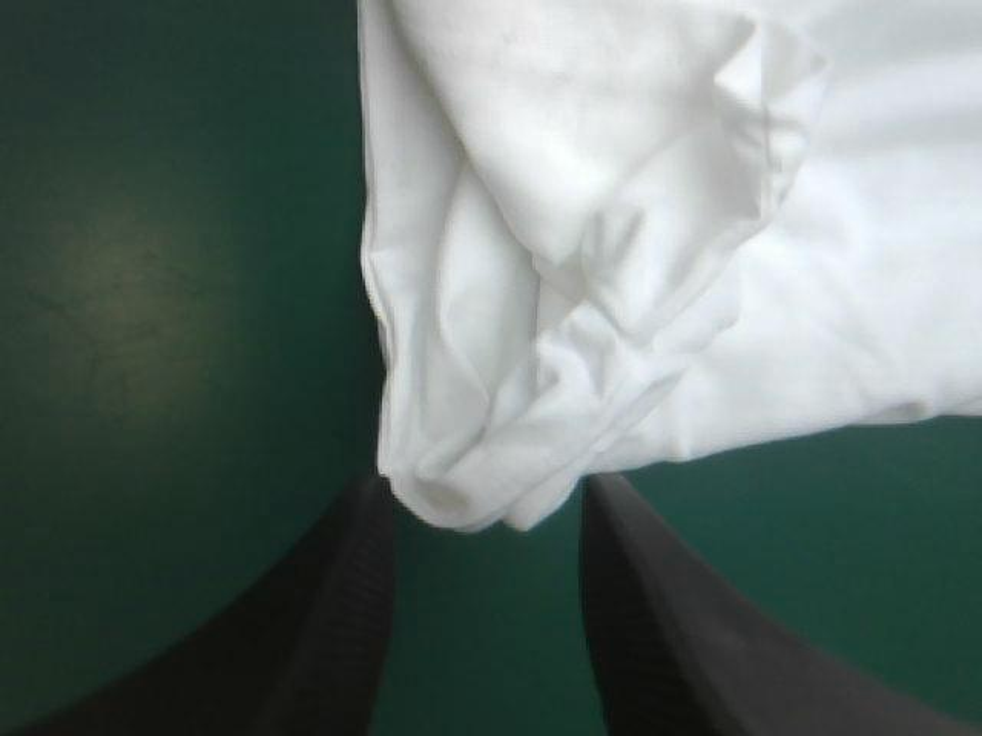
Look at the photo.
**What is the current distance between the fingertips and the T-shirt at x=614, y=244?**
about 2.8 in

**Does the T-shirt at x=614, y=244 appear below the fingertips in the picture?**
no

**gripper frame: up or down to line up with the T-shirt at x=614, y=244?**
up

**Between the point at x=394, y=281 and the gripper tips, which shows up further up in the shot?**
the point at x=394, y=281

